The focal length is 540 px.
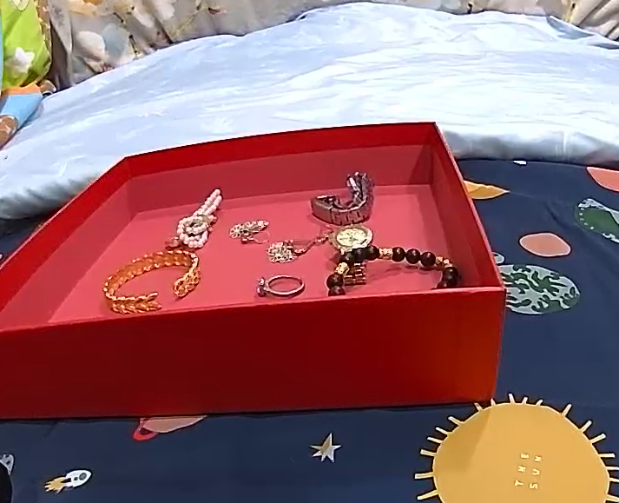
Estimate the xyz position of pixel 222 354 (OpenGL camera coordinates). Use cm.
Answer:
(-3.1, -3.5, -18.8)

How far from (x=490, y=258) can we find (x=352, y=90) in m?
0.427

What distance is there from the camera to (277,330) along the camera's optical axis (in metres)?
0.180

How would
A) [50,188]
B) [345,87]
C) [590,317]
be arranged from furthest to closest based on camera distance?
[345,87]
[50,188]
[590,317]

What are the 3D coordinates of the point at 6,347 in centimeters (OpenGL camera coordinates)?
(-12.7, -3.1, -19.6)

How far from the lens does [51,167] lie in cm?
48.5

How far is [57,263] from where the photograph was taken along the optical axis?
311 millimetres

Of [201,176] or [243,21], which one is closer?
[201,176]

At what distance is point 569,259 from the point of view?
0.918 feet

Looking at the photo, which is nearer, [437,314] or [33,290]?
[437,314]

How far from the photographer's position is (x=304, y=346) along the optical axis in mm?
182

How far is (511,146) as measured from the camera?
40.6 centimetres

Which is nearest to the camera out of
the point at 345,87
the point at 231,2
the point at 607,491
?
the point at 607,491

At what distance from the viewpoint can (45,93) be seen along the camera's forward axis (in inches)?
38.50

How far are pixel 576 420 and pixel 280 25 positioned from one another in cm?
112.9

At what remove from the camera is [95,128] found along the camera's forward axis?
0.595 metres

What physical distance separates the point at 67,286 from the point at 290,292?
0.151 meters

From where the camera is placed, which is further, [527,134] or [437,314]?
[527,134]

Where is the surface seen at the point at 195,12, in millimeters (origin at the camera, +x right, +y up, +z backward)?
(-272, 558, -1139)

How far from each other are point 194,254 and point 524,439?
0.234m

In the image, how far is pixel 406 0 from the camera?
1096mm

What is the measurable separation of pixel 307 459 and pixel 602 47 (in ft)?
3.425
